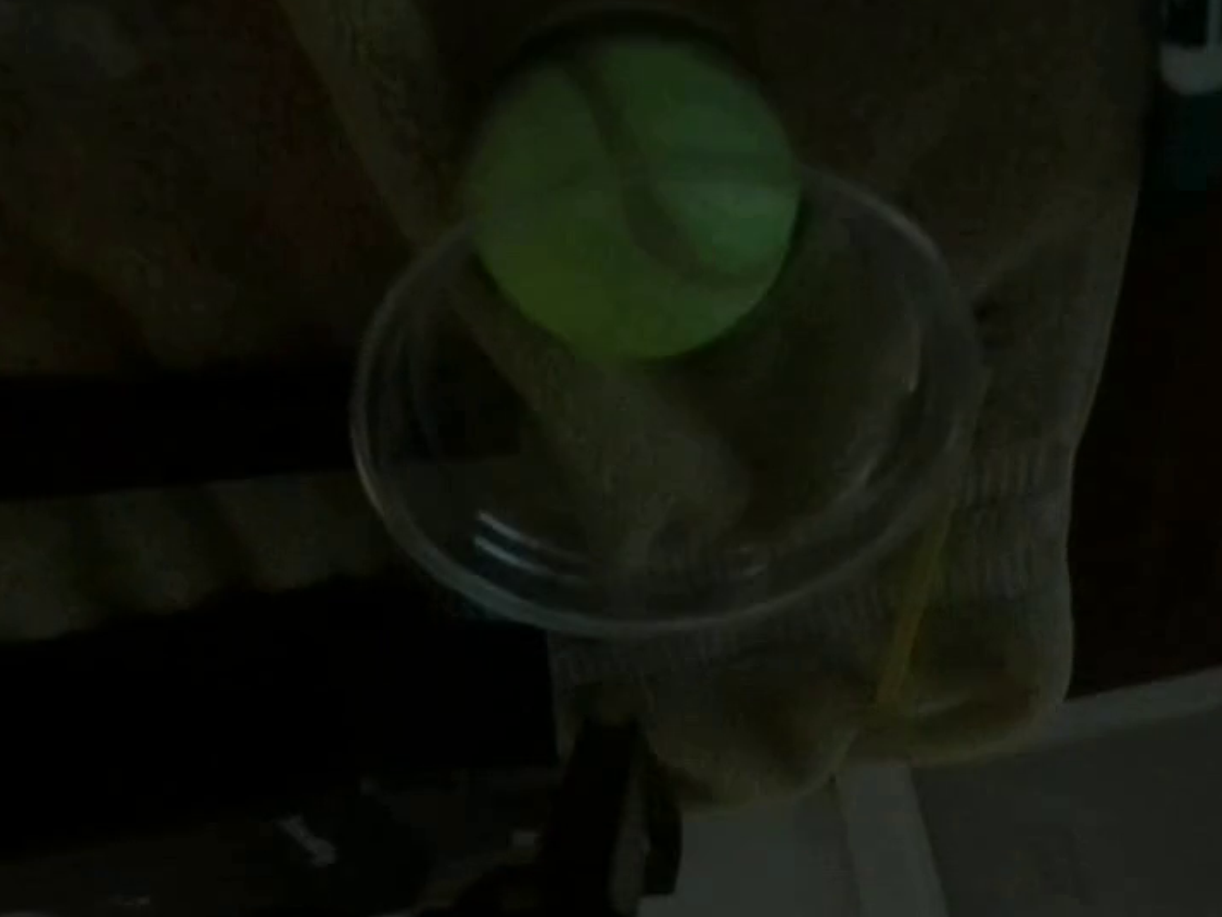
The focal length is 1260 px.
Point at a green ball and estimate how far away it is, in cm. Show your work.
Position in the image: (629, 170)
Opposite edges: (595, 39), (671, 355)
Size in pixels = √((671 − 595)² + (355 − 39)²) = 325 px
Physical size ≈ 5.7 cm
Distance from the camera = focal length × physical size ÷ size in pixels = 1260 × 5.7 ÷ 325 = 22.1 cm
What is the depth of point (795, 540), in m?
0.368
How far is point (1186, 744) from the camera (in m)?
1.891
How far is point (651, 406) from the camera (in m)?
0.313
